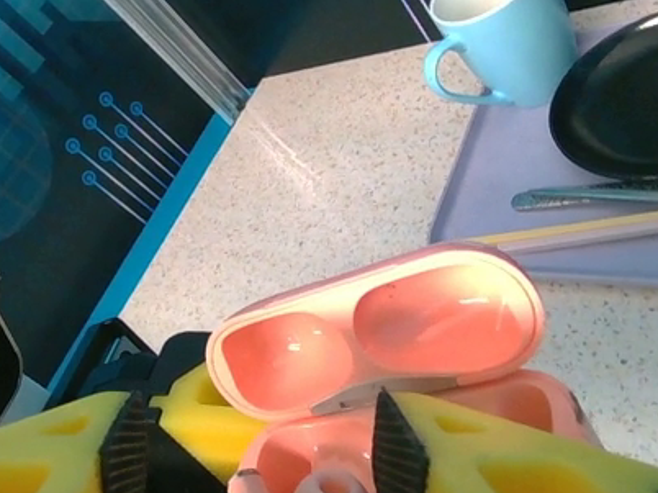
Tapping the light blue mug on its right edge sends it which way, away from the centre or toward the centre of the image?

Toward the centre

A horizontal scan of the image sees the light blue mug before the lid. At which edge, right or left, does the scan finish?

Left

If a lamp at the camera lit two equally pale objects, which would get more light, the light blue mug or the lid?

The lid

